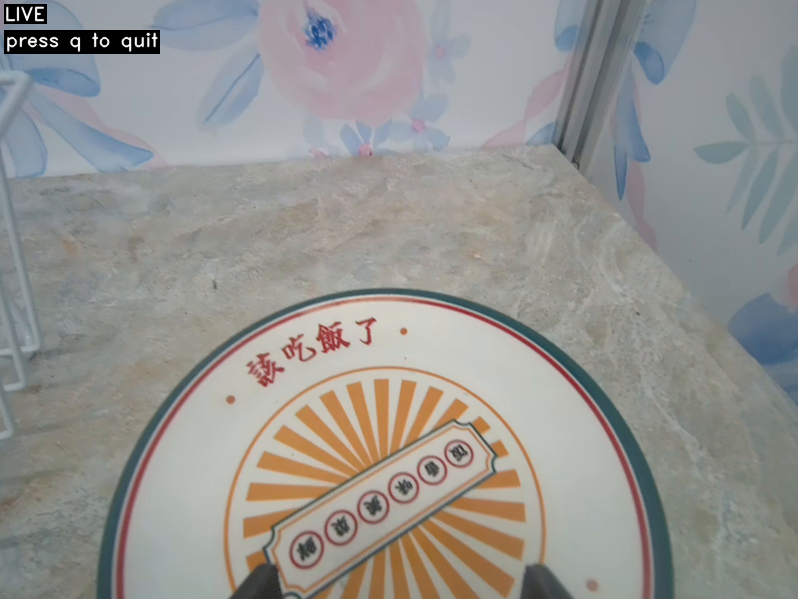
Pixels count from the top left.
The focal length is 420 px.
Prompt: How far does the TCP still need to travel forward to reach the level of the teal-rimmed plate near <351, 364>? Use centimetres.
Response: 10.5cm.

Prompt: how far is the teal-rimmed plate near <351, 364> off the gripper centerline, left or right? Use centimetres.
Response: 2.0cm left.

